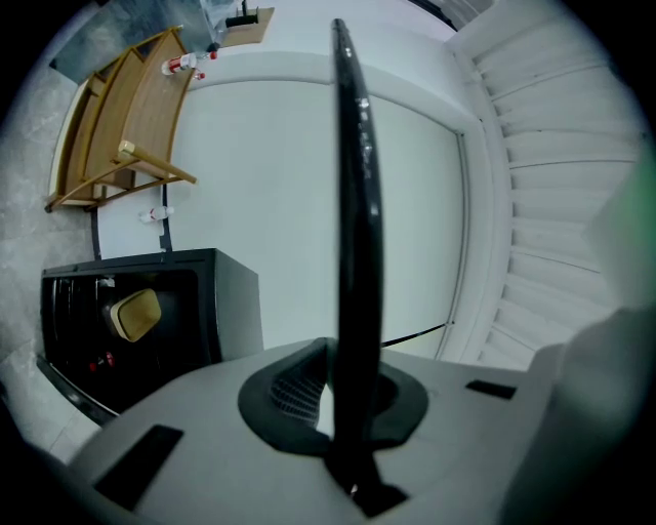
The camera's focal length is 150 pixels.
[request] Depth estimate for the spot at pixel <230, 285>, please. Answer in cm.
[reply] Approx. 29.6 cm.
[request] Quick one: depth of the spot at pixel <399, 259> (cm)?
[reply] Approx. 97.1 cm.
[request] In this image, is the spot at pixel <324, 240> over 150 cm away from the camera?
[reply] No.
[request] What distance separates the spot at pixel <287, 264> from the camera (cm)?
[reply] Approx. 80.8 cm.
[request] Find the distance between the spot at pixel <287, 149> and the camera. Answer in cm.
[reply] Approx. 68.6 cm.
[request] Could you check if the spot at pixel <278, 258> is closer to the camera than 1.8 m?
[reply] Yes.
